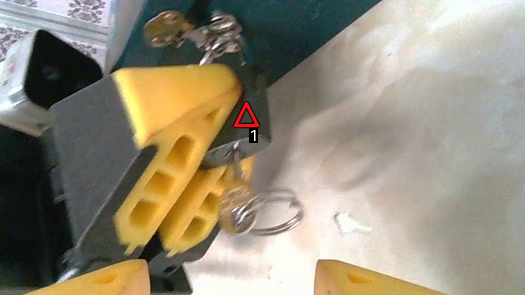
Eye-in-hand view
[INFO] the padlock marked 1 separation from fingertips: 5.0 cm
